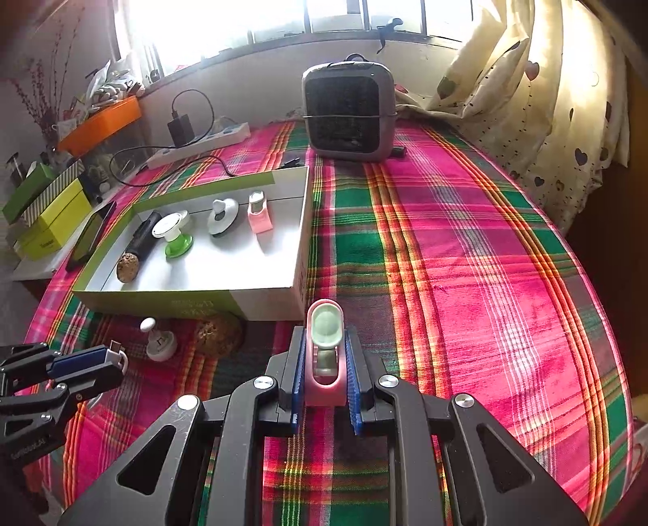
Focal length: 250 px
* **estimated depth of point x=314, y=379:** 0.10 m
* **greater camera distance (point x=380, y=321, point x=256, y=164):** point x=256, y=164
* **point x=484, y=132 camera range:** 0.50 m
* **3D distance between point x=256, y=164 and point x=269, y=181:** 0.13 m
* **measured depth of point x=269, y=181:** 0.23 m
